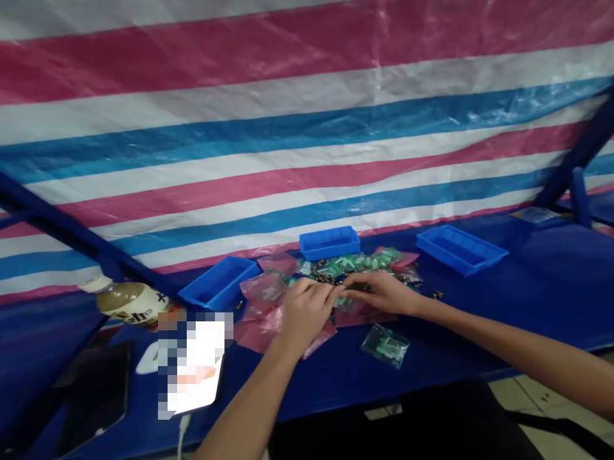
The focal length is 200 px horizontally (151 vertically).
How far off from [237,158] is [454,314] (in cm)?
53.3

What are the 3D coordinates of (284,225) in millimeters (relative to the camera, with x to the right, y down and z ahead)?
(-60, -17, 568)

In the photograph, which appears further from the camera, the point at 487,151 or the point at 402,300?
the point at 487,151

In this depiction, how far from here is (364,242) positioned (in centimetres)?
55.1

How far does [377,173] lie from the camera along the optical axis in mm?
464

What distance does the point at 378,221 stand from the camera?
0.559 metres

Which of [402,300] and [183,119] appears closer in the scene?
[402,300]

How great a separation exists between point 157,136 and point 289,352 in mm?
522

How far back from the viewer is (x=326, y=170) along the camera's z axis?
18.14 inches

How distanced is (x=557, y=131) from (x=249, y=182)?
70.5 cm

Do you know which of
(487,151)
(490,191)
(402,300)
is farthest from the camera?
(490,191)

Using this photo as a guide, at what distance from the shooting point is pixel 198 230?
540 mm

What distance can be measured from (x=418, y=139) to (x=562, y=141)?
362 millimetres

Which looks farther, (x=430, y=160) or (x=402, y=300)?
(x=430, y=160)

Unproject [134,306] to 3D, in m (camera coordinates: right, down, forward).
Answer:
(-0.287, 0.170, 0.371)

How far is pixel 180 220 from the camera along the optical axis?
1.653 ft

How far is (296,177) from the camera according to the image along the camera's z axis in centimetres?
48.3

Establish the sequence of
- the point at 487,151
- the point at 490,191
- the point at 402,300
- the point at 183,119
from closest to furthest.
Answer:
the point at 402,300 < the point at 183,119 < the point at 487,151 < the point at 490,191

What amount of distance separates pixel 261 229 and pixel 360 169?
1.066ft

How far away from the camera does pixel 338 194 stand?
0.528 m

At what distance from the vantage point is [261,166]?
453mm

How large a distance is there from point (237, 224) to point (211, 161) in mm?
197

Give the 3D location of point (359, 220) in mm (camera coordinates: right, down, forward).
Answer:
(153, -36, 565)
